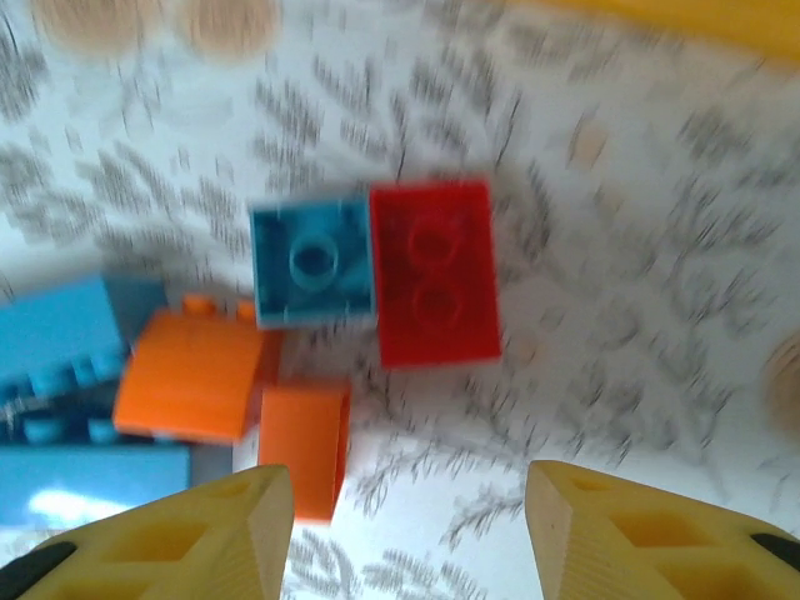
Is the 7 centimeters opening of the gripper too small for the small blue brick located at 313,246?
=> no
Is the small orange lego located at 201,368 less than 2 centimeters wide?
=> no
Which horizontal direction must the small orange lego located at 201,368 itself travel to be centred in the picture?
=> right
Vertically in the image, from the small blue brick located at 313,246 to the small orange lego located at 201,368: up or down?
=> down
